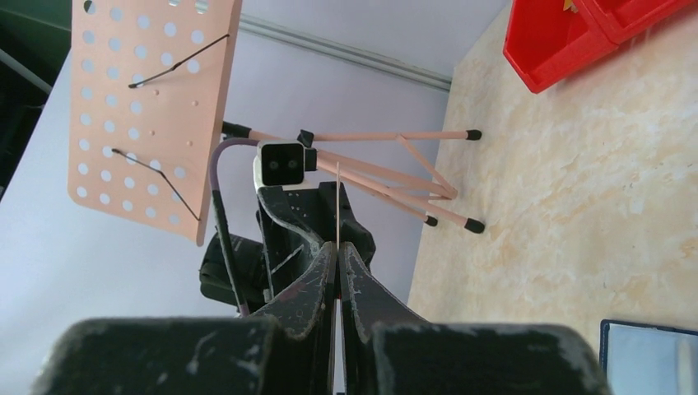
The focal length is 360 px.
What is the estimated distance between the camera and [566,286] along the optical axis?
34.2 centimetres

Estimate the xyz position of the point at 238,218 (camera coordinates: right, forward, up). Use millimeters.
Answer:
(-255, 818, -42)

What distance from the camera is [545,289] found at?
0.37 meters

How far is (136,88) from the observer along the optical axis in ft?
1.81

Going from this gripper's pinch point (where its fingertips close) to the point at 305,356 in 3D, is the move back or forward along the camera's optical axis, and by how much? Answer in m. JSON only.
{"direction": "back", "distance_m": 0.105}

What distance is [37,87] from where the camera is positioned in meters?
1.99

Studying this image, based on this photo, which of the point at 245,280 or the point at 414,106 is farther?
the point at 414,106

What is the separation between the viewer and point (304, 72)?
0.91 m

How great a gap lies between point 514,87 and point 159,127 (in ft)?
1.85

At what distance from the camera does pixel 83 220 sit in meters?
0.78

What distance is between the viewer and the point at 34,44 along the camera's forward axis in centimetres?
173.1

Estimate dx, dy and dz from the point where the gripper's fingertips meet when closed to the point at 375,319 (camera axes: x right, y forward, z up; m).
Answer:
(0.009, -0.075, -0.004)

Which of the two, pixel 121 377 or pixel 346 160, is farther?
pixel 346 160

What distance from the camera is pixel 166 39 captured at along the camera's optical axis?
527 millimetres

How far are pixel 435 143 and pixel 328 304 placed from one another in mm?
863

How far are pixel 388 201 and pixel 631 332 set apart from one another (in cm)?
46.6

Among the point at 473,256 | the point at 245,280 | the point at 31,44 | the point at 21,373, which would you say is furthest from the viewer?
the point at 31,44

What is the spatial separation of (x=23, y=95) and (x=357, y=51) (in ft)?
6.99

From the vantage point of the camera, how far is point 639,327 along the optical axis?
0.837ft

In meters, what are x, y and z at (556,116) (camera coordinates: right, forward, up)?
(0.253, 0.430, 0.102)

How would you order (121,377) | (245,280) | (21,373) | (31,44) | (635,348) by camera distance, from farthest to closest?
(31,44) > (21,373) > (245,280) > (635,348) > (121,377)

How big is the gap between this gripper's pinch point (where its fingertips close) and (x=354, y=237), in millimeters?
82

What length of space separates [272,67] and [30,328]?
2.592 feet

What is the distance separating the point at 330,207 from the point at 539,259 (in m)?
0.26

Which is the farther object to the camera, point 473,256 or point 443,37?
point 443,37

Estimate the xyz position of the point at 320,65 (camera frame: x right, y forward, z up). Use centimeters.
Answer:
(-7.4, 91.8, 34.8)

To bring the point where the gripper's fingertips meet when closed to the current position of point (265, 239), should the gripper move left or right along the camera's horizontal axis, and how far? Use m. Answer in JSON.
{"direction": "left", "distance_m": 0.063}
